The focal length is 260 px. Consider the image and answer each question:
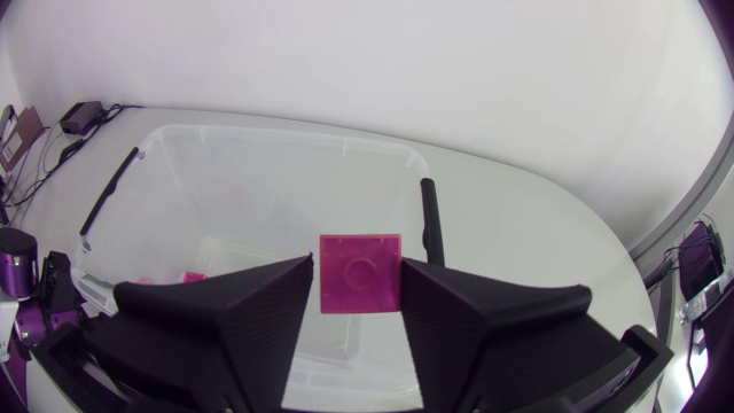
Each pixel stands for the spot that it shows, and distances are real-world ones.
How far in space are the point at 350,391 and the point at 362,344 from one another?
178 millimetres

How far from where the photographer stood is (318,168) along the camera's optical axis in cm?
24.0

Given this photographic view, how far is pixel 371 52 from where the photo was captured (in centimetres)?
41.0

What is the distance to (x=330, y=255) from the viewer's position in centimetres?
12.3

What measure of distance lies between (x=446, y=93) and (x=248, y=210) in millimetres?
394

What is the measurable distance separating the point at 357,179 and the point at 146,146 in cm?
22.2

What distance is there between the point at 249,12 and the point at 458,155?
506 mm

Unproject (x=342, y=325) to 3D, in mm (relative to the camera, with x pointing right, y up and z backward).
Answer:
(-17, -157, -283)

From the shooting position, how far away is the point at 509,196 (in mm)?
455

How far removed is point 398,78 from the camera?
1.446 ft

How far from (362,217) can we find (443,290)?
21.0 centimetres

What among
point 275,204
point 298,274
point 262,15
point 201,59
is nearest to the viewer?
point 298,274

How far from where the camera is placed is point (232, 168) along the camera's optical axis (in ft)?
0.805

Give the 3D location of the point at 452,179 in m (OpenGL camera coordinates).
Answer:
(0.179, 0.026, -0.464)

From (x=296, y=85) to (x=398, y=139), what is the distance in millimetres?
235

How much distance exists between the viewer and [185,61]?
1.461 ft

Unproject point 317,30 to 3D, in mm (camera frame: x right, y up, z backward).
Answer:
(-69, 285, -390)

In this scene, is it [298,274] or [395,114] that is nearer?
[298,274]

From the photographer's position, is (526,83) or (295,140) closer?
(295,140)

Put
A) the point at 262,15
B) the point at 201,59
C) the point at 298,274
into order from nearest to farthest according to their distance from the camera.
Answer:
the point at 298,274
the point at 262,15
the point at 201,59

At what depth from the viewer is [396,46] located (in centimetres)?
39.4

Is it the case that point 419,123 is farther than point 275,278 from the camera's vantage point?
Yes

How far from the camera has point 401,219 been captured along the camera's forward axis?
9.22 inches
